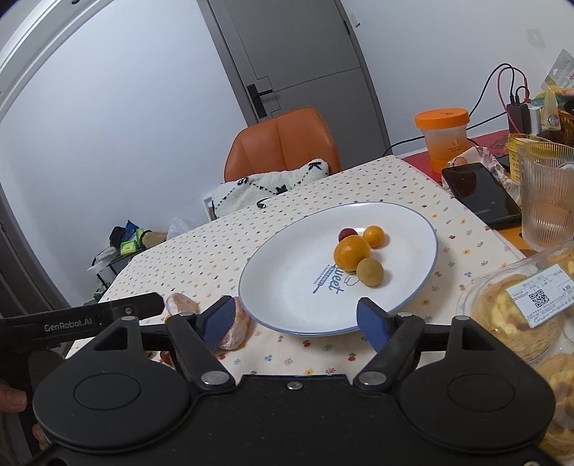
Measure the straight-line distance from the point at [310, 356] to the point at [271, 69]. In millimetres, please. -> 1718 mm
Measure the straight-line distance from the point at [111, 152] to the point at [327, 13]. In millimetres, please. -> 1815 mm
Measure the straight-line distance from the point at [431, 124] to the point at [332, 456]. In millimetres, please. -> 458 mm
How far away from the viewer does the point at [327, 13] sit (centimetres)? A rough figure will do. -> 130 cm
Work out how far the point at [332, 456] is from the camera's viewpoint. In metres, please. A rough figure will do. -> 0.03 m
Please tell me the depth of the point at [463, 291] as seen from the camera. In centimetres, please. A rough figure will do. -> 20 cm
